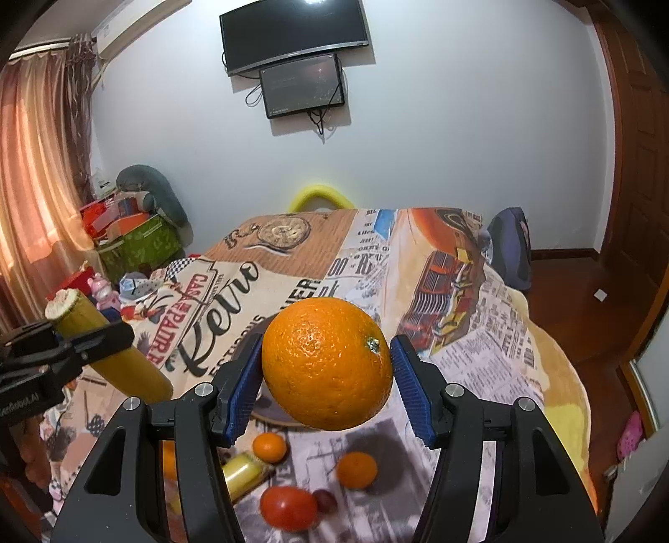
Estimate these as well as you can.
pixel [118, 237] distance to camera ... 1.12 metres
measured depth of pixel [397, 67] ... 0.92 metres
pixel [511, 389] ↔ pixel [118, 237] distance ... 1.71 metres
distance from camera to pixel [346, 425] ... 0.09 metres
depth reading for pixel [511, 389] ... 0.22 metres
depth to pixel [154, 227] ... 1.33 metres
